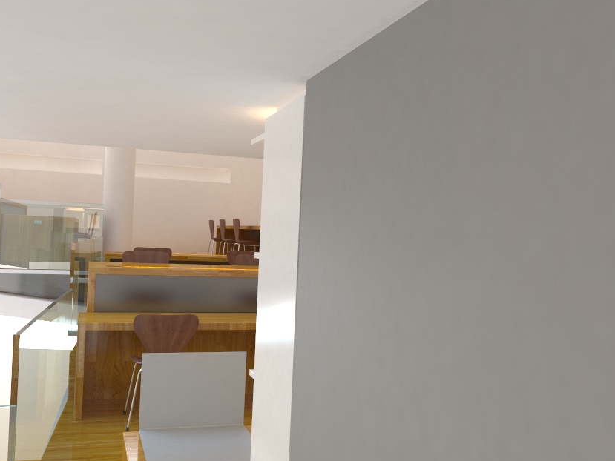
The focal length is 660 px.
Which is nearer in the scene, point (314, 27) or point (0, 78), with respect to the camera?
point (314, 27)

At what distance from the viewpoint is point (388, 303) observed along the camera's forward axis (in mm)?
1011

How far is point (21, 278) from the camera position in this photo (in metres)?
7.49

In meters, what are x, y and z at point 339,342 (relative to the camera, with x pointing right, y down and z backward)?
(0.06, 0.20, -1.20)

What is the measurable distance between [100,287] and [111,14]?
3.80 metres

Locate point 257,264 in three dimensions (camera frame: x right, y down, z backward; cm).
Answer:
(-44, 30, -587)

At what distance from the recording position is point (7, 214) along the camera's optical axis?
7205 millimetres

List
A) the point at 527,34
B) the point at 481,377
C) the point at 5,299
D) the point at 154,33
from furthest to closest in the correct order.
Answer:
the point at 5,299 > the point at 154,33 > the point at 481,377 > the point at 527,34

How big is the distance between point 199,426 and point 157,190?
29.2ft

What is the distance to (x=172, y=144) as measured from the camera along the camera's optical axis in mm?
2636

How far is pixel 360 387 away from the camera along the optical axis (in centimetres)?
110

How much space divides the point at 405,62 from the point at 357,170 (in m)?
0.22

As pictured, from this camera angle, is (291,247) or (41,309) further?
(41,309)

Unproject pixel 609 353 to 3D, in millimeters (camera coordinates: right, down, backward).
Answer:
(267, 109, -583)

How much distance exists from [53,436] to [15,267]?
4.03 m

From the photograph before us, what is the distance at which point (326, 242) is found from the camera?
128 centimetres

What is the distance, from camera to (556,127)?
66 centimetres

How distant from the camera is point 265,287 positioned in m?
1.71

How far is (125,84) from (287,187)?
46 cm

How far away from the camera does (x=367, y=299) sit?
1.09 metres

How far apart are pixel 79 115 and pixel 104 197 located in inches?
304

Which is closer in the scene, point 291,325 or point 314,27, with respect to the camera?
point 314,27

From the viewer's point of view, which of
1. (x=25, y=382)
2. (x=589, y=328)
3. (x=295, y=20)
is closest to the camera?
(x=589, y=328)
